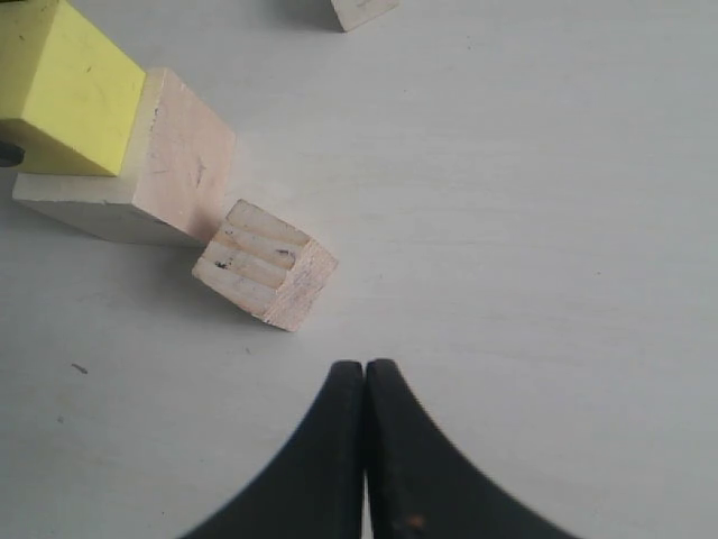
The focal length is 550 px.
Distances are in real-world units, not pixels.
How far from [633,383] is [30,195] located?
32.5 centimetres

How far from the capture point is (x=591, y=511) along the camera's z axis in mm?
259

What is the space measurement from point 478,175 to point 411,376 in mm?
120

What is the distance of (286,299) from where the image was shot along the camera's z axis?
291 mm

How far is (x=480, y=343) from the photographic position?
0.963 feet

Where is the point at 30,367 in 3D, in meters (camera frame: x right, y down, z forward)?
(-0.216, 0.079, 0.369)

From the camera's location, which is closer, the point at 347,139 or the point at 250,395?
the point at 250,395

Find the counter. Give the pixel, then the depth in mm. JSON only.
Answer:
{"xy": [539, 226], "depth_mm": 302}

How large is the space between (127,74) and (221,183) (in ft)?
0.30

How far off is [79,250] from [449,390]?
0.27 meters

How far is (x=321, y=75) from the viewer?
37.0 cm

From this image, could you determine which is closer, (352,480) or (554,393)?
(352,480)

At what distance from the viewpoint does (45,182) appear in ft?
0.99

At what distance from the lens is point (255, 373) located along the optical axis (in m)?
0.32

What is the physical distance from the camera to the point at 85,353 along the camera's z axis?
1.183ft

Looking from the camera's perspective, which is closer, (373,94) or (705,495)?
(705,495)

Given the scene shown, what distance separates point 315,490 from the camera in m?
0.07

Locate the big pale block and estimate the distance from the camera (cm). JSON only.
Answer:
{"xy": [169, 157], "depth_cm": 30.6}

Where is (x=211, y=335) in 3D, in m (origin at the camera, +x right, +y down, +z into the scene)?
(-0.089, 0.053, 0.339)
